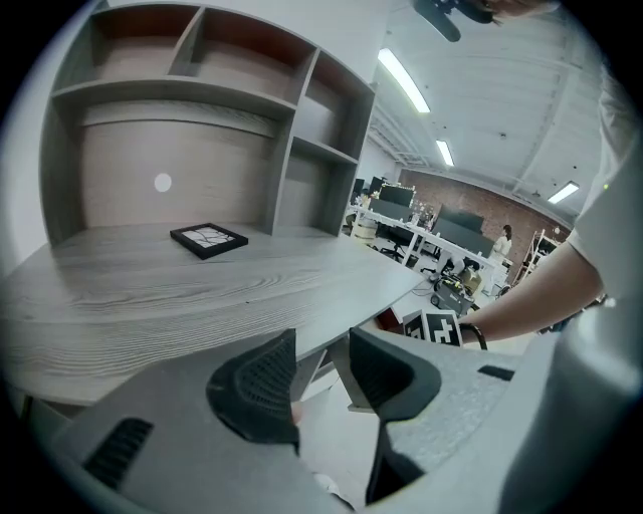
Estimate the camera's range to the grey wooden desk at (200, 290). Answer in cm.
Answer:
16.6
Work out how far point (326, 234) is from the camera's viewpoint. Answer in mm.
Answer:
566
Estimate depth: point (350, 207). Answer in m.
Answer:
3.085
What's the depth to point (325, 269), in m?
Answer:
0.304
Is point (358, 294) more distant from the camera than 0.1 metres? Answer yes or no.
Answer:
yes
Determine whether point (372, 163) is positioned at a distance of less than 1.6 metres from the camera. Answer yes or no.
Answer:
no
